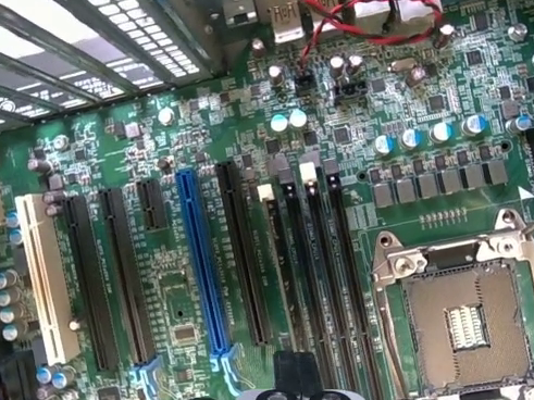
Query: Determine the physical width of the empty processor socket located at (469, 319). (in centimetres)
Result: 5 cm
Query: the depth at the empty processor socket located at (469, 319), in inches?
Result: 8 in
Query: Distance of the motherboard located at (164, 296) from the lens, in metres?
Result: 0.22 m
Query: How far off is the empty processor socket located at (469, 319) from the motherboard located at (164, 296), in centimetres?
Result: 15 cm
